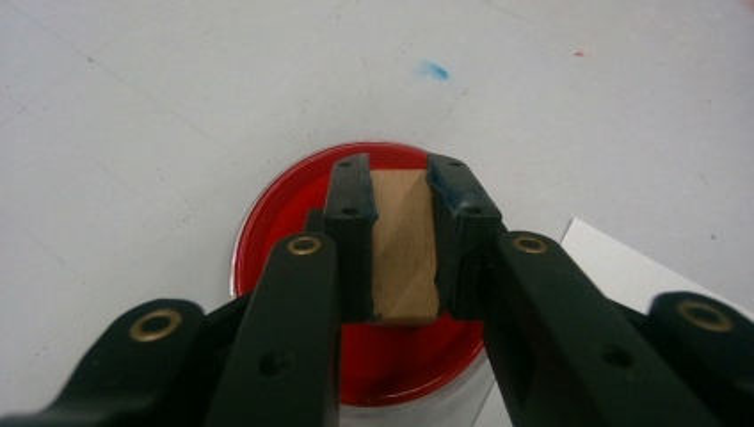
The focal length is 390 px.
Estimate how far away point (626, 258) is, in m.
0.123
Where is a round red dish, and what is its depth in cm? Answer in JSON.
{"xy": [399, 360], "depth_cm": 9.9}
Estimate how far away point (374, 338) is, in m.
0.101
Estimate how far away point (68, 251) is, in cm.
12.3
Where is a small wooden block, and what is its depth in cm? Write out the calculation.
Location: (404, 262)
Edge pixels: (399, 172), (406, 324)
Size in the image = √((406 − 399)² + (324 − 172)²) = 152 px
True size ≈ 3.8 cm
Distance = focal length × true size ÷ size in the image = 390 × 3.8 ÷ 152 = 9.8 cm
